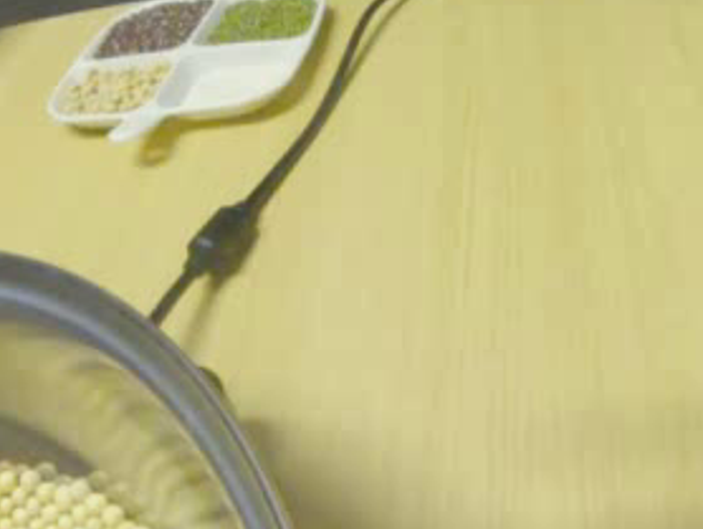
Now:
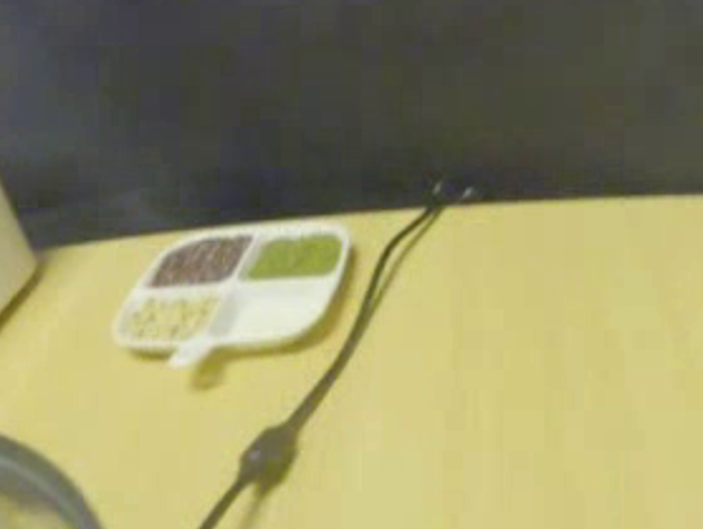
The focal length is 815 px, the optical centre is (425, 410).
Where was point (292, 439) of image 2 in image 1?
[250, 222]
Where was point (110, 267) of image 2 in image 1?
[50, 42]
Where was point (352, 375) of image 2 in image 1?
[323, 151]
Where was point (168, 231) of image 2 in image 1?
[117, 2]
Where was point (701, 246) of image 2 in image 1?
out of view
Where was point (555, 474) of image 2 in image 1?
[562, 272]
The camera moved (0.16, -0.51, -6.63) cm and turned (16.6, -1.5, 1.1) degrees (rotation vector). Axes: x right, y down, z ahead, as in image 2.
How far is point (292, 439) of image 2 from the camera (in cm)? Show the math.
In image 1: (250, 222)
Lens distortion: too large to triangulate
Depth ≈ 46.1 cm
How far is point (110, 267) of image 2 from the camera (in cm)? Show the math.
In image 1: (50, 42)
Lens distortion: too large to triangulate
Depth ≈ 66.9 cm
